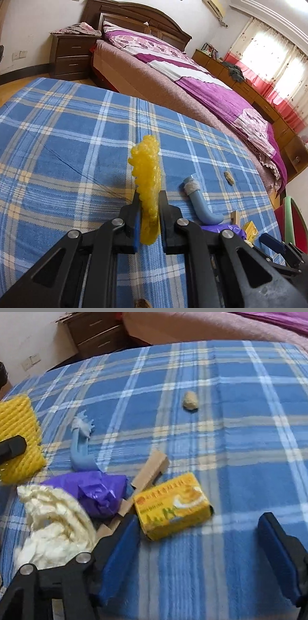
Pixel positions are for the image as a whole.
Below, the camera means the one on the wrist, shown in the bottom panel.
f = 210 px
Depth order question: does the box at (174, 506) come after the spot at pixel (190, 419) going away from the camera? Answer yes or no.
no

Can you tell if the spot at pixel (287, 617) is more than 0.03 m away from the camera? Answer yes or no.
yes

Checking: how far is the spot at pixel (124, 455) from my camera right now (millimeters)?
Close to 176 mm.

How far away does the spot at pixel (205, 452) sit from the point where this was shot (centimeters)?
I'd estimate 15.7 cm.

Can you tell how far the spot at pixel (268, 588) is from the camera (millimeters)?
Close to 91 mm.

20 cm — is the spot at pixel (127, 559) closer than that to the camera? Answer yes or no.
yes

